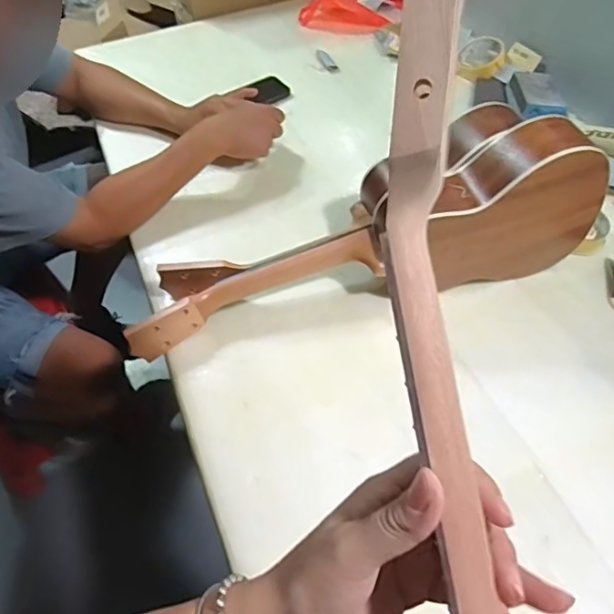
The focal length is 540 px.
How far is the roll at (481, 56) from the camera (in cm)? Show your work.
Edges: (458, 58), (505, 58)
Real size ≈ 9.0 cm
Size in the image = 505 - 458 = 47 px
Distance from the camera = focal length × real size / size in the image = 540 × 9.0 / 47 = 103.4 cm
